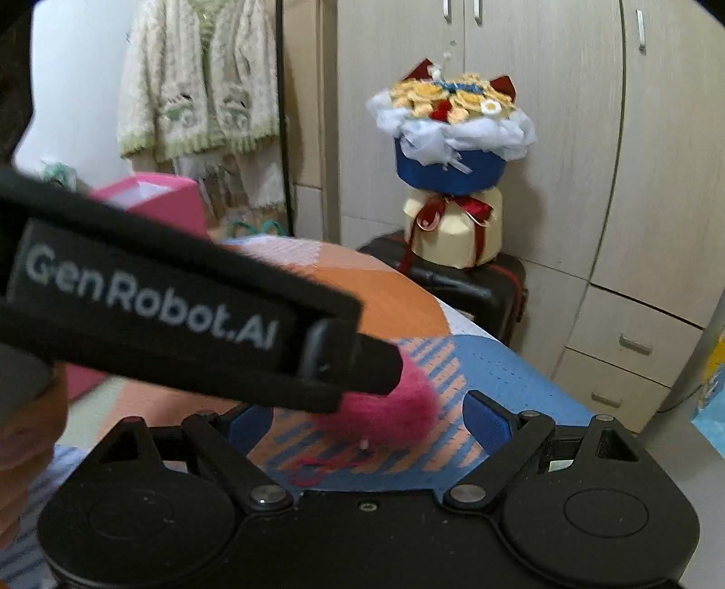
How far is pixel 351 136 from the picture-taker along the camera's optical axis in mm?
814

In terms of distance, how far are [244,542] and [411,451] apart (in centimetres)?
13.3

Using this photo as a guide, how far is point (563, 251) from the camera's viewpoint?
0.651 meters

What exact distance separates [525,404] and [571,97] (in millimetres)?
649

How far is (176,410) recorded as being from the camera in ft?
0.584

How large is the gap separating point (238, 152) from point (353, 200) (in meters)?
0.429

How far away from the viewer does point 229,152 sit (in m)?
0.921

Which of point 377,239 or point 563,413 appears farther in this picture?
point 377,239

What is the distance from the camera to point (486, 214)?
0.532 metres

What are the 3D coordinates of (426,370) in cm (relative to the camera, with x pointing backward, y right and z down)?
(-22.5, 4.0, 3.4)

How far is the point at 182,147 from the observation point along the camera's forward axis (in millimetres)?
788

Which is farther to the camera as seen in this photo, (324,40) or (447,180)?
(324,40)

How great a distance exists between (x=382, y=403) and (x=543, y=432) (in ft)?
0.266

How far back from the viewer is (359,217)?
0.934m

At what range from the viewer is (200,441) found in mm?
71

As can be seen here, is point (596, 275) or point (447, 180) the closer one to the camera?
point (447, 180)

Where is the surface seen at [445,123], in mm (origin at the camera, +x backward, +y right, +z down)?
(-429, 116, -290)

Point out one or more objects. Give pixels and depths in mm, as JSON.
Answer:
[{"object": "knitted cardigan", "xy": [194, 90], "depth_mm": 723}]
